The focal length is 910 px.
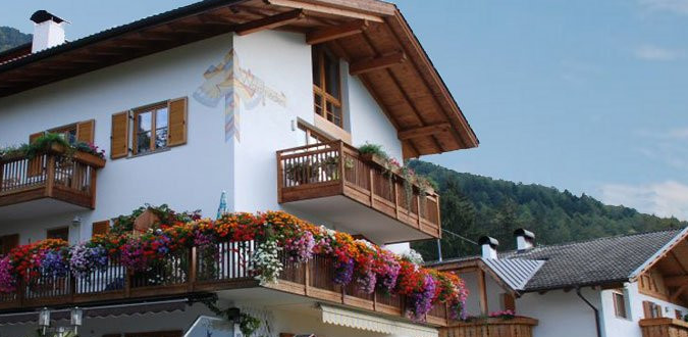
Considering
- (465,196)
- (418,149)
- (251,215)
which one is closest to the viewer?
(251,215)

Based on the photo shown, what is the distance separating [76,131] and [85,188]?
178cm

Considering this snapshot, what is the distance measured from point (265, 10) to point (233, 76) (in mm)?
1567

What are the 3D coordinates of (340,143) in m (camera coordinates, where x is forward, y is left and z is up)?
(19.74, 0.07, 0.54)

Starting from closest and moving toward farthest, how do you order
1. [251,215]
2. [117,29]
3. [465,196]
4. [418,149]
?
[251,215], [117,29], [418,149], [465,196]

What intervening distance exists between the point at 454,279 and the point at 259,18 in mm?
8755

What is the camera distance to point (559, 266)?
33.6m

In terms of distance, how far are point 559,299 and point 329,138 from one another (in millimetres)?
12654

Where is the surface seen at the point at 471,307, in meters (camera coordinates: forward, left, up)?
(33.12, -4.62, -5.05)

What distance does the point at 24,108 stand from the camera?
22.7 meters

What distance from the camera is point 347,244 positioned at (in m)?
18.6

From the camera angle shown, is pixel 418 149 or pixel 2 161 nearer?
pixel 2 161

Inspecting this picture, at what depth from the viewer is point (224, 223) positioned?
16.9 metres

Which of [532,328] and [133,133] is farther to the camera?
[532,328]

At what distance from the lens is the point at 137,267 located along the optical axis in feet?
57.8

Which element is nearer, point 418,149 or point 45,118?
point 45,118

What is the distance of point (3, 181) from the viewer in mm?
20584

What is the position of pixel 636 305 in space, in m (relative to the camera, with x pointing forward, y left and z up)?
(33.63, -10.67, -5.01)

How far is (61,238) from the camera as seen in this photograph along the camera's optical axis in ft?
69.7

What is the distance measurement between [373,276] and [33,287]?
7.33 m

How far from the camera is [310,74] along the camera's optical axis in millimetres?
22794

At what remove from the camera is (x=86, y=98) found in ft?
71.6

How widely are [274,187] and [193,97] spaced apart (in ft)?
8.88
